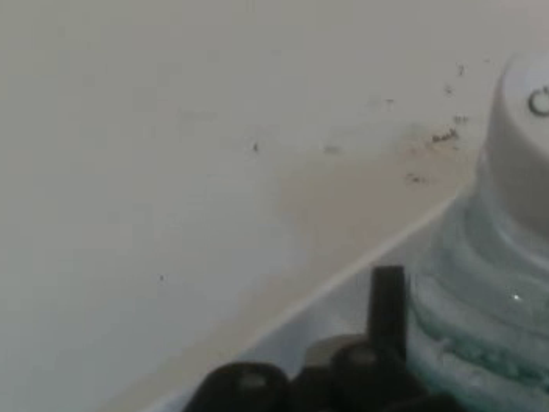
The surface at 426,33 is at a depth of 41.6 centimetres.
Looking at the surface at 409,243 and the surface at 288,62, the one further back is the surface at 288,62.
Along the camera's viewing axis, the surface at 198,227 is 34.9 centimetres out.
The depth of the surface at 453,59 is 40.5 centimetres.
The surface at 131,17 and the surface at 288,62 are 7.4 centimetres apart.
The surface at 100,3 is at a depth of 42.6 centimetres.
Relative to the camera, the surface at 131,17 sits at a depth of 42.0 centimetres.
